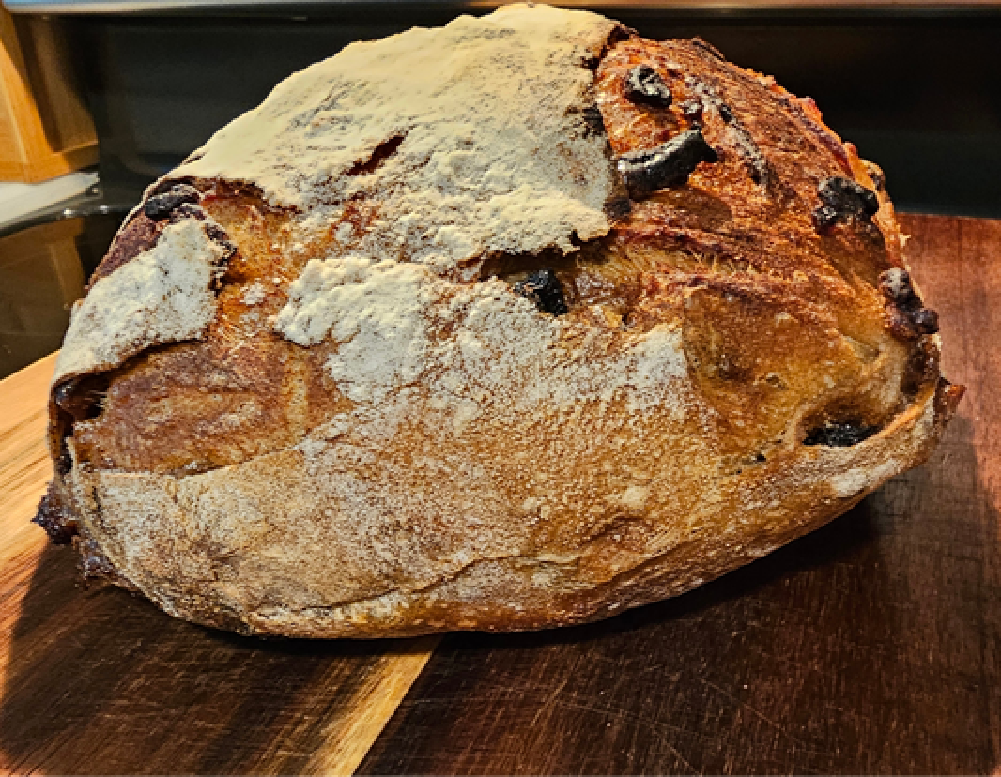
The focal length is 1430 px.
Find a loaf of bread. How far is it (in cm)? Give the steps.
Position in the image: (487, 344)
Edges: (51, 426), (900, 261)
Size in pixels = sqrt((900 - 51)^2 + (426 - 261)^2) = 865 px
True size ≈ 22.5 cm
Distance = focal length * true size / size in pixels = 1430 * 22.5 / 865 = 37.2 cm
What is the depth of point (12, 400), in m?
0.523
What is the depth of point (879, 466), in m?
0.377
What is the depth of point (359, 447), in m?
0.363
